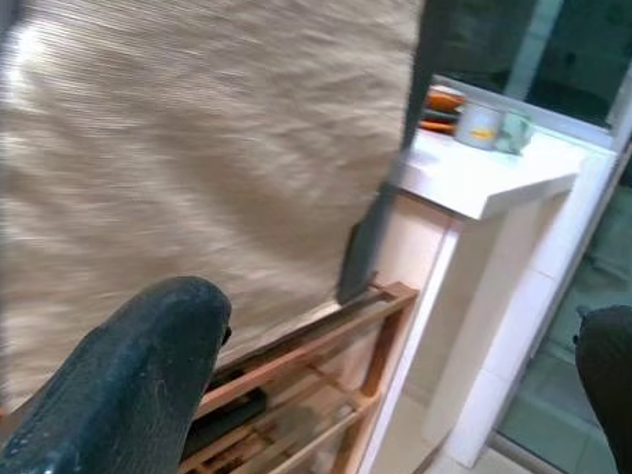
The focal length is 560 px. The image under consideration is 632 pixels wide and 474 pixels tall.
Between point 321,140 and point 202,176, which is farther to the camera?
point 321,140

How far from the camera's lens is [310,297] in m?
0.541

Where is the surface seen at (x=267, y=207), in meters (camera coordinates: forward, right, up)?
(0.423, -0.036, 0.021)

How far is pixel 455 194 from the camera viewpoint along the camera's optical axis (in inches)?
27.39

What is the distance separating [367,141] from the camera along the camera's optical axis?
18.84 inches

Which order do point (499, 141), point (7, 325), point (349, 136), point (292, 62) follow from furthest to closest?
point (499, 141)
point (349, 136)
point (292, 62)
point (7, 325)

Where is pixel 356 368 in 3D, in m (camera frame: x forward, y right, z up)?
(0.818, 0.060, -0.196)

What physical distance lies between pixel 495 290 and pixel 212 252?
70.8cm

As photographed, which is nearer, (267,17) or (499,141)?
(267,17)

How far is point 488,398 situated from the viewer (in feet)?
3.877

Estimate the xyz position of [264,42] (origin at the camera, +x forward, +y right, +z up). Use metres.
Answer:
(0.355, -0.031, 0.120)

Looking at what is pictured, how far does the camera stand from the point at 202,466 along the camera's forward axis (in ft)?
2.026

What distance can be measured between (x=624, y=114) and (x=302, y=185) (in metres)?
0.838

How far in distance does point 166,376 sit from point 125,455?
0.045 ft

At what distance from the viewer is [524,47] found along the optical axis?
1.132 m

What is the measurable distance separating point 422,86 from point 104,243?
1.189 feet

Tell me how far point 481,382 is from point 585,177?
1.570 ft

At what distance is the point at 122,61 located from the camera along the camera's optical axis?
29.5 cm

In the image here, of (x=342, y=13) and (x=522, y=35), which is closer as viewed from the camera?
(x=342, y=13)

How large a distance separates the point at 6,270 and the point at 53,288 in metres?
0.026

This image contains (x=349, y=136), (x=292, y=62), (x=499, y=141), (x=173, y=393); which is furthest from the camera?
(x=499, y=141)

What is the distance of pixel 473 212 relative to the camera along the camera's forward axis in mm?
687

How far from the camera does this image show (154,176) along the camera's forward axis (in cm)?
33.5
